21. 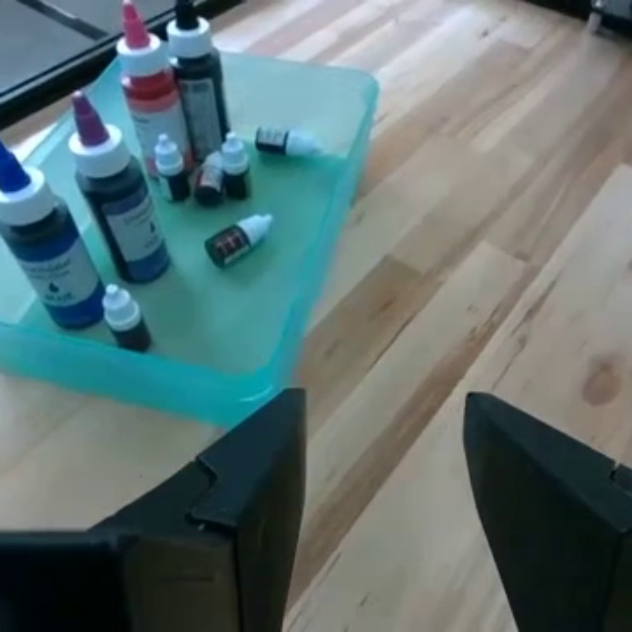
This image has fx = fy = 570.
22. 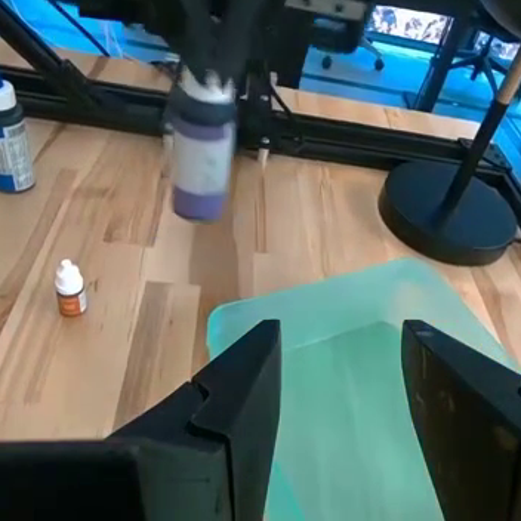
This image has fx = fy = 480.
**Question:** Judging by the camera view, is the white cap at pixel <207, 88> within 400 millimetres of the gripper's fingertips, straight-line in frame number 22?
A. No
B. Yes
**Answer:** B.

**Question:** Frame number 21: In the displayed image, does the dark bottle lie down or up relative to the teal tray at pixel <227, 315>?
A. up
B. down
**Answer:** A.

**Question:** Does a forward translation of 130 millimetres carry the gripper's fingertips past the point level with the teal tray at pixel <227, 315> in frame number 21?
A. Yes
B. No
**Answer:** B.

